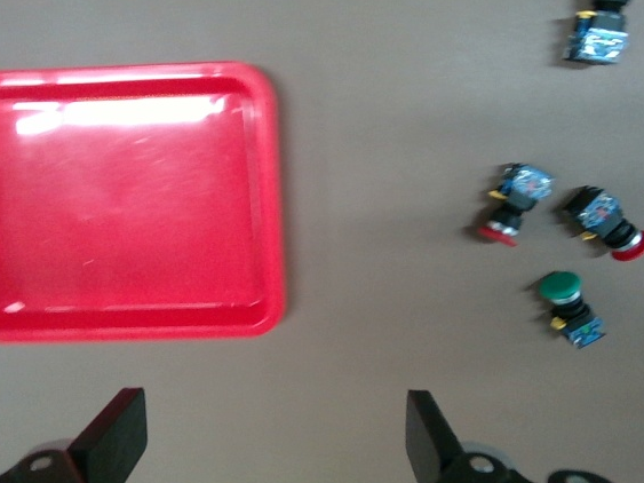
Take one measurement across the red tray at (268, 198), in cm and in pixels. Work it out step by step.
Actual size ≈ 26.5 cm
Edges: (102, 67), (113, 340)
Size in the image = √((113 - 102)² + (340 - 67)²) = 273 px
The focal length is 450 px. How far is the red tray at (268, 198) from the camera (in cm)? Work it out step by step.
Distance from the camera = focal length × actual size / size in the image = 450 × 26.5 / 273 = 43.7 cm
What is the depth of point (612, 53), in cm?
38.4
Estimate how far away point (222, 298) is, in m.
0.475
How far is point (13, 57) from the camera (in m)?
0.404
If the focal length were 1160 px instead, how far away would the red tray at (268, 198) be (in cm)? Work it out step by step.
Distance from the camera = focal length × actual size / size in the image = 1160 × 26.5 / 273 = 112.6 cm
